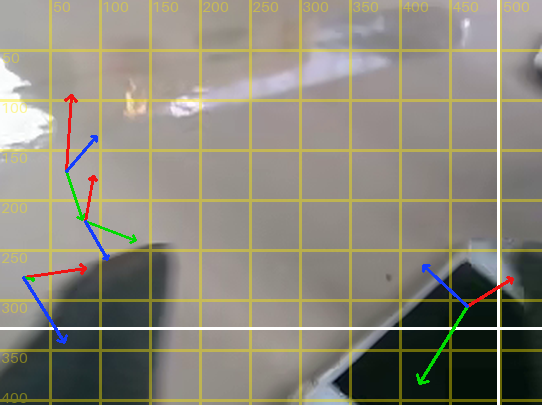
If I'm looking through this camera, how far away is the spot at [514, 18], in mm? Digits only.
479
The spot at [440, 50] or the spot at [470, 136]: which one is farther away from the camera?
spot at [440, 50]
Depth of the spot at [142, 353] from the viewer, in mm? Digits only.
85
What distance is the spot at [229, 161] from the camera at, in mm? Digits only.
236
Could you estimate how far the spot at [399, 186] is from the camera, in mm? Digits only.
255
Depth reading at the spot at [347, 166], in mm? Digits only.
255
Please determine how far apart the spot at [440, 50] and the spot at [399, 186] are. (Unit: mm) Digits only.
163
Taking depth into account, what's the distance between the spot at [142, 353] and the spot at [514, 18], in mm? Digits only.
467
